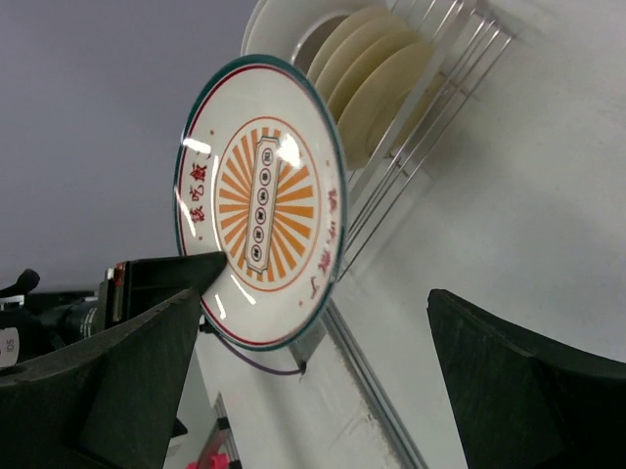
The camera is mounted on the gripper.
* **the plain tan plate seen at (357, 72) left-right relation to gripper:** right
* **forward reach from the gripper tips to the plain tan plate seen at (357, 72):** 0.264m
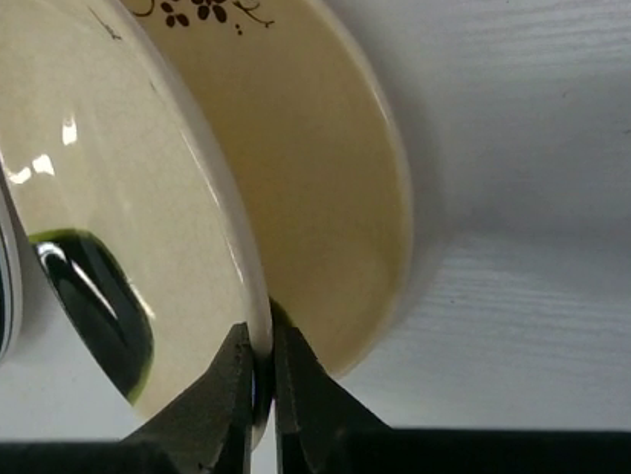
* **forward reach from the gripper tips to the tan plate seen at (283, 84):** 0.062m
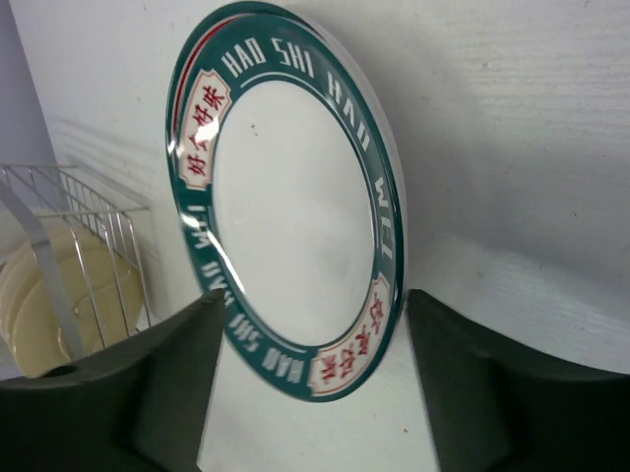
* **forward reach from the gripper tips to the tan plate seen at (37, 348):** 0.088m
